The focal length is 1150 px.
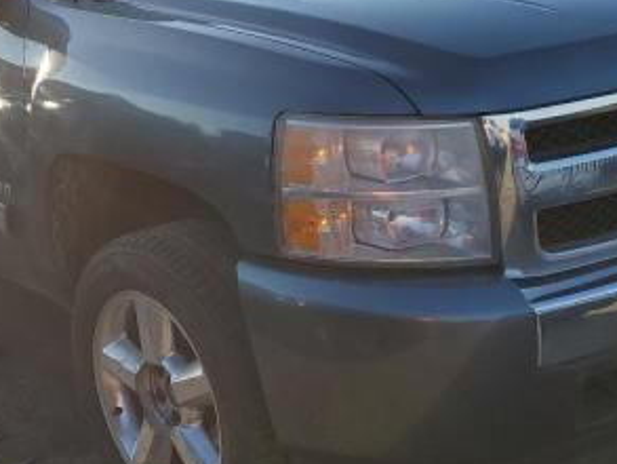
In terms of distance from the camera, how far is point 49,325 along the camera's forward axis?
4886mm

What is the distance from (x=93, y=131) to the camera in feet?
9.61

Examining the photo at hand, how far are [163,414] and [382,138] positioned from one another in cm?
109

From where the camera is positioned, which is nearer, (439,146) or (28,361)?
(439,146)

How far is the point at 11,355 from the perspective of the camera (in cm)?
451

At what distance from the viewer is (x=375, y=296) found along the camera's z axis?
2.34 meters

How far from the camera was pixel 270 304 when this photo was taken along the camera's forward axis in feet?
8.00

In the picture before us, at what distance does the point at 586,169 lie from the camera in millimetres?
2457

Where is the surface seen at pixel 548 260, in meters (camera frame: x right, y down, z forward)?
(0.50, 0.06, 2.43)

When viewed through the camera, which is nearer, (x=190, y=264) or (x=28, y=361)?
(x=190, y=264)

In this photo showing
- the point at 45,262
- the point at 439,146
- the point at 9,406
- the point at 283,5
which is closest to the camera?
the point at 439,146

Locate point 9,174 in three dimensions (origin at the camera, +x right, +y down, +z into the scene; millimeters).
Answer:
(-877, -169, 3321)

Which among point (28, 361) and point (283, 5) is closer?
point (283, 5)

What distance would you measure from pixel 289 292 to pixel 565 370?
578 mm

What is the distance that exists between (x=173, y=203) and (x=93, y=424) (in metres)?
0.75

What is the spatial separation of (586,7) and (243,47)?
815 millimetres

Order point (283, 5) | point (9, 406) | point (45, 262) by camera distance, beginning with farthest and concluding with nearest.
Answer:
1. point (9, 406)
2. point (45, 262)
3. point (283, 5)

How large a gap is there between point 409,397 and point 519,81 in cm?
68

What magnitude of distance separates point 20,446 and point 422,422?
5.91 ft

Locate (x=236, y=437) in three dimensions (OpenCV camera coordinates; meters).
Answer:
(-0.17, 0.47, 2.65)

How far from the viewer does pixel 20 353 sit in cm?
453

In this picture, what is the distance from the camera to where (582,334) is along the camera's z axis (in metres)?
2.38

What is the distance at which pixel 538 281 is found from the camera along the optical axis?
240 centimetres
